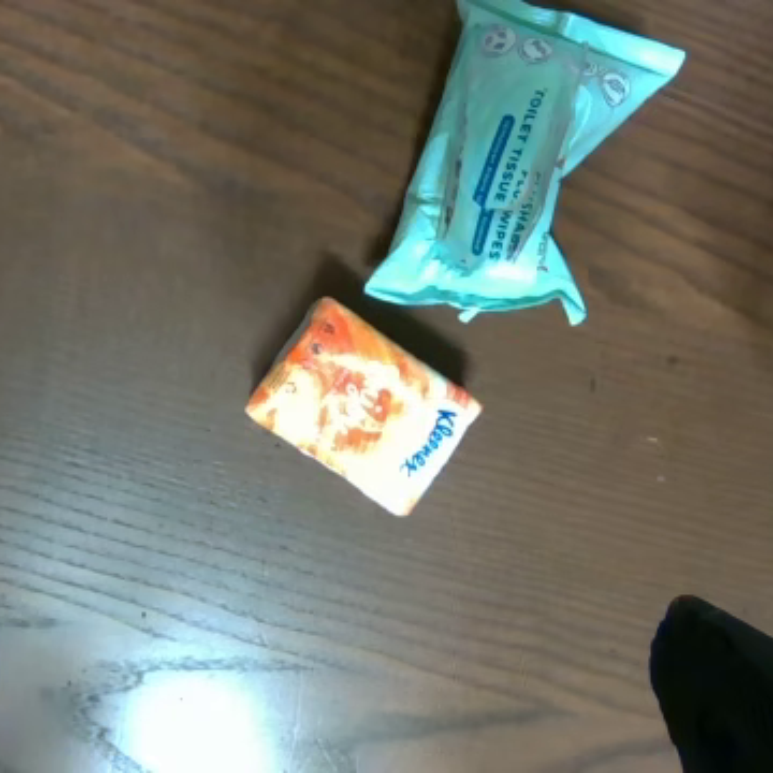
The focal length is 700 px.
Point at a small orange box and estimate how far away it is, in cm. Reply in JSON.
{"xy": [353, 400], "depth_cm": 25.6}
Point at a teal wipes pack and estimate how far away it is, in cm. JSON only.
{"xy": [555, 76], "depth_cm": 24.3}
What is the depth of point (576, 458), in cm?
30.1
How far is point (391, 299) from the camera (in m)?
0.267
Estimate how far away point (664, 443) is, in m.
0.305
